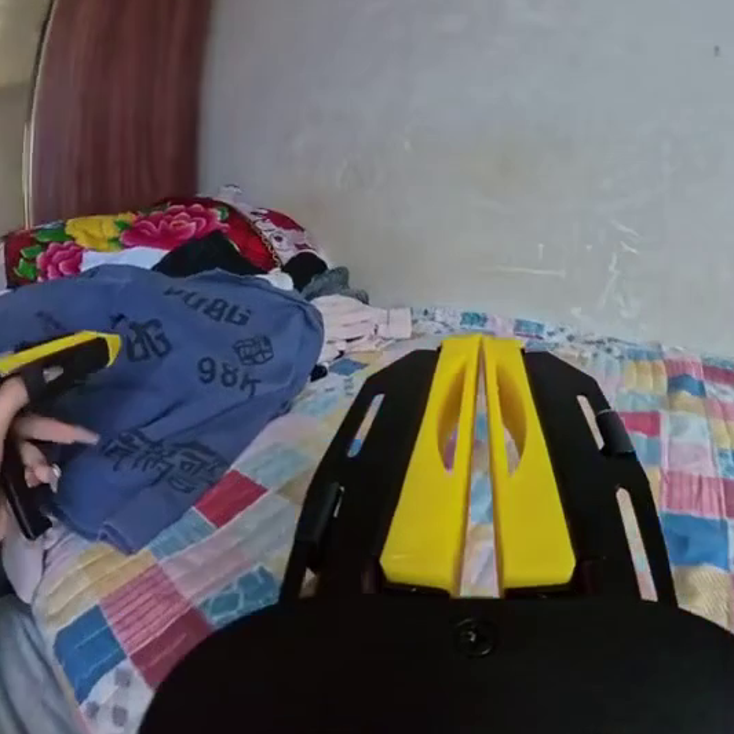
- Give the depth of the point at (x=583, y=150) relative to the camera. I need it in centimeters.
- 56.9 cm
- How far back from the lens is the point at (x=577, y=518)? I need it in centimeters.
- 6.1 cm
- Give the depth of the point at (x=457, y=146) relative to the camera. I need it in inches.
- 28.7 in
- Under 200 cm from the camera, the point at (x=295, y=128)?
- yep
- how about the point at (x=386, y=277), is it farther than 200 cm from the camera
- nope
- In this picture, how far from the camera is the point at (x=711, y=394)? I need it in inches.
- 15.8 in
